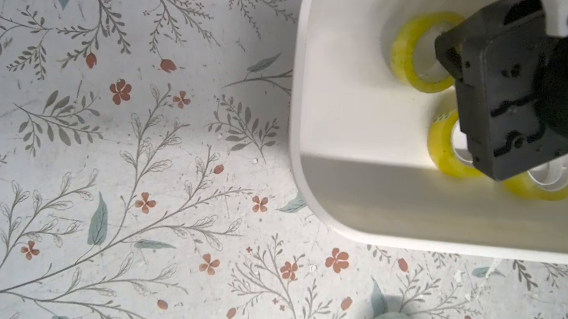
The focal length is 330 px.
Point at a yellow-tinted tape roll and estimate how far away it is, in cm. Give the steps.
Location: (448, 163)
Opposite edges: (437, 118), (461, 178)
Span in the image = √((461 − 437)² + (178 − 118)²) = 65 px
Physical span ≈ 4.4 cm
Distance from the camera = focal length × physical span ÷ span in the image = 330 × 4.4 ÷ 65 = 22.3 cm
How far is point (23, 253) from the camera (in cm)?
24.1
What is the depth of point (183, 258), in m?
0.243
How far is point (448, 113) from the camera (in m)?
0.237
